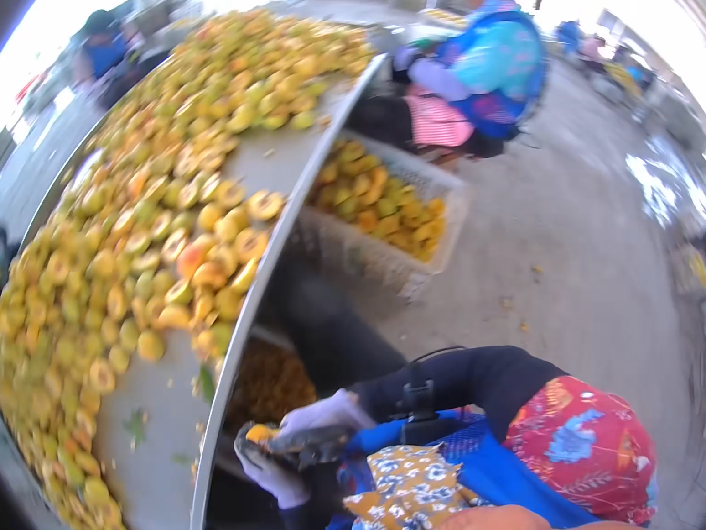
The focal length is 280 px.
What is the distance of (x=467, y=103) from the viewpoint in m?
0.68

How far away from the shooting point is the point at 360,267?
837mm

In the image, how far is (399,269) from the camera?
2.600ft

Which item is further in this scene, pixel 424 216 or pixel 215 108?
pixel 424 216

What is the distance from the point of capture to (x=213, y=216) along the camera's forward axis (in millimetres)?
533

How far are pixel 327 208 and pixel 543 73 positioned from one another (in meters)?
0.81

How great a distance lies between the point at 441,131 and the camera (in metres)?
0.75

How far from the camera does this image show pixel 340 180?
824 millimetres

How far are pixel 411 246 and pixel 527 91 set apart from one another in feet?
2.09

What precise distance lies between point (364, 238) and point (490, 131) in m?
0.58

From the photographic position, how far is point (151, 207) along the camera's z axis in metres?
0.51

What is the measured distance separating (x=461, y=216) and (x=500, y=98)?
0.40 meters

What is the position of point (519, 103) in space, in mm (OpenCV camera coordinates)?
(519, -517, 658)

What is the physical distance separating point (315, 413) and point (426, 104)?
83.9 cm

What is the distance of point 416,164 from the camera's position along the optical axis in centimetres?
91.0

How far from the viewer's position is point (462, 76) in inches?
23.61

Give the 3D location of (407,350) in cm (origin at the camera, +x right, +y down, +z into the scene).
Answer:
(16.7, 26.6, 83.4)

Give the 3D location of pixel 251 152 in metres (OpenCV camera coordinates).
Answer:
(-0.261, -0.282, 0.636)

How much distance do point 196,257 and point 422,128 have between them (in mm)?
705
